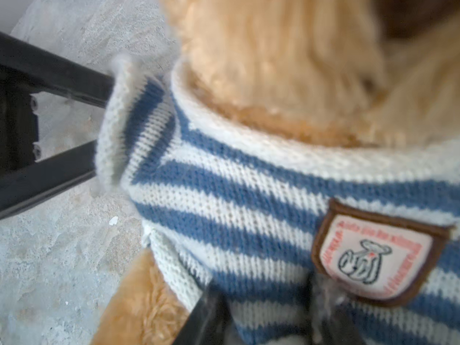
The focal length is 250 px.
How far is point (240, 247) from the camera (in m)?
0.078
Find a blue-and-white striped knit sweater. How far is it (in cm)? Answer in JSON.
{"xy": [230, 190], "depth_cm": 7.8}
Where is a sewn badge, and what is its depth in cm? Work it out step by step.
Location: (373, 251)
Edge pixels: (314, 241), (430, 270)
Span in pixels = √((430 - 314)² + (270 - 241)²) = 120 px
Actual span ≈ 3.6 cm
Distance from the camera = focal length × actual span / span in pixels = 250 × 3.6 / 120 = 7.5 cm
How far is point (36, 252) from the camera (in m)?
0.227
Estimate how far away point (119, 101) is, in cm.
9.6
